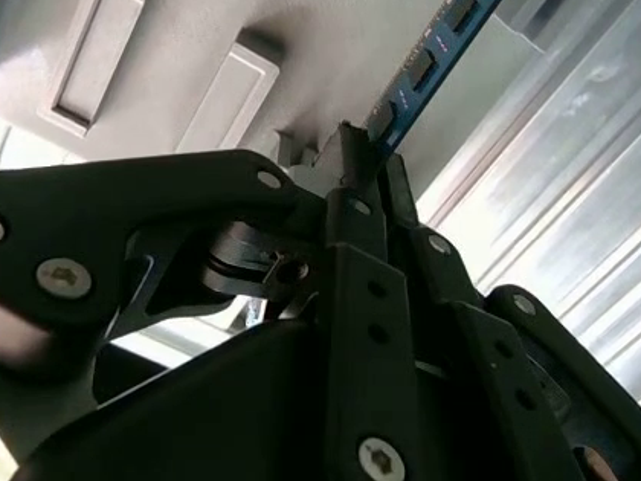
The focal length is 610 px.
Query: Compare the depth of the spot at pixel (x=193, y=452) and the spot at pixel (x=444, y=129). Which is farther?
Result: the spot at pixel (x=444, y=129)
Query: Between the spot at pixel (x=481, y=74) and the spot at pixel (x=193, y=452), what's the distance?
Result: approximately 179 millimetres
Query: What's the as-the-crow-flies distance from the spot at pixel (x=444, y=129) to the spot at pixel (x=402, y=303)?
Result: approximately 139 millimetres
